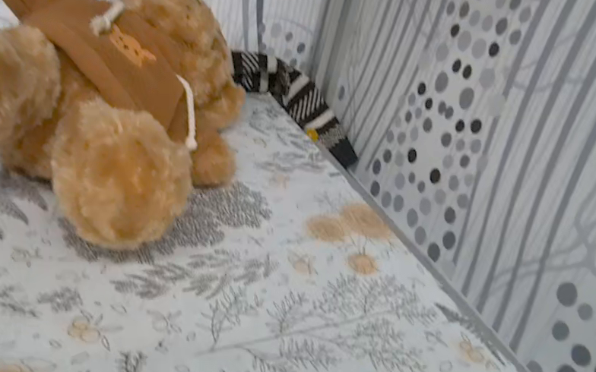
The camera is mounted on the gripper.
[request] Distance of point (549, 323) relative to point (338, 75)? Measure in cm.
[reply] roughly 31.6 cm
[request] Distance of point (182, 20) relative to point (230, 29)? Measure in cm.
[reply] roughly 16.7 cm
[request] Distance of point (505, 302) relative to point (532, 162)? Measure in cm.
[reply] roughly 9.8 cm
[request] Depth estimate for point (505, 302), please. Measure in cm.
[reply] roughly 41.1 cm
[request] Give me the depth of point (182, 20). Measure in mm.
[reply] roughly 385 mm
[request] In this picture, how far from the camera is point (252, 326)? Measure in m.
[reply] roughly 0.284 m
